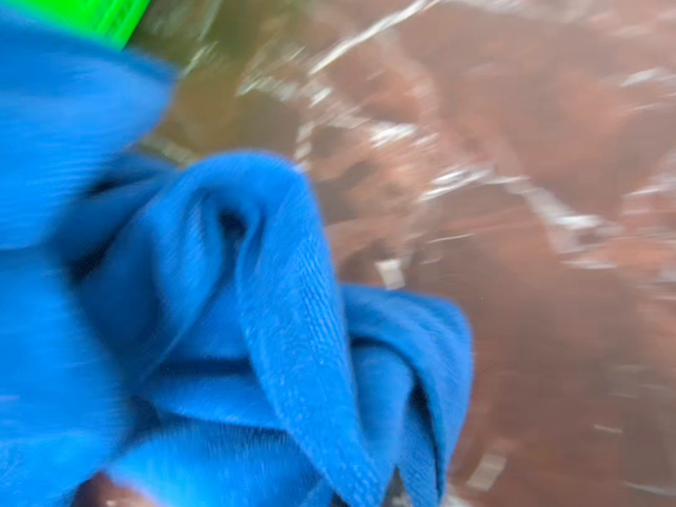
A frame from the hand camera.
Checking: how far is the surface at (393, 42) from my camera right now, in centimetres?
21.9 centimetres
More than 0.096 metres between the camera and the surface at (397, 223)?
Yes
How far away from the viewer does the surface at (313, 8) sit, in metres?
0.231 metres
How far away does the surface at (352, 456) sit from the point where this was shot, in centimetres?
8.3 centimetres
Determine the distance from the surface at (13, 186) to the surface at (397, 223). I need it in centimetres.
13.6 centimetres
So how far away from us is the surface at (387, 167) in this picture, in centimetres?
19.8 centimetres
